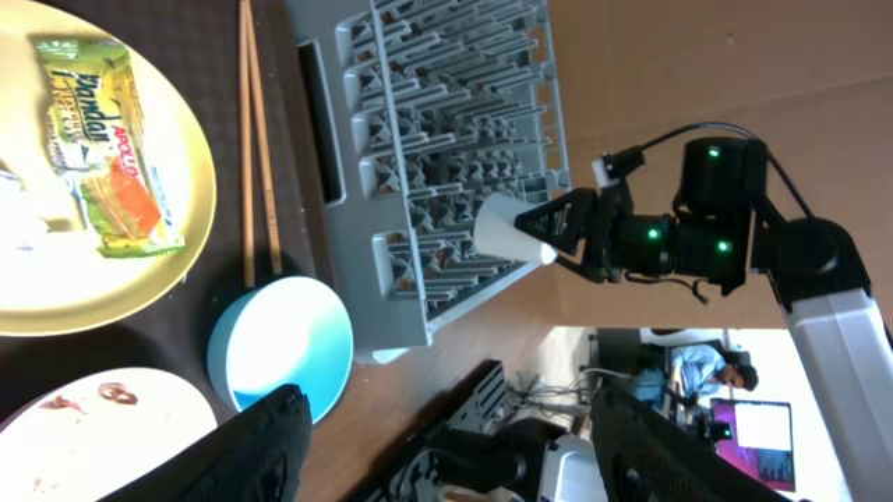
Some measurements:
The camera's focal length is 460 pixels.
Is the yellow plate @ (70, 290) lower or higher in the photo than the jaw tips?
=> higher
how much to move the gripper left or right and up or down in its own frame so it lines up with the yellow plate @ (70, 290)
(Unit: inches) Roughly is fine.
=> left: 9 in; down: 3 in
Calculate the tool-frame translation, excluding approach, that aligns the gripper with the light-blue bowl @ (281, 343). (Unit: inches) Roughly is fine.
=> left: 6 in; down: 7 in
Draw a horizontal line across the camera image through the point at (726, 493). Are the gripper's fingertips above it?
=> yes
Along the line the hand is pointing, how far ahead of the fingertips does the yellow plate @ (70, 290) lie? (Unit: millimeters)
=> 160 mm
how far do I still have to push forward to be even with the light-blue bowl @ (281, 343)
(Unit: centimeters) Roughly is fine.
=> 24 cm
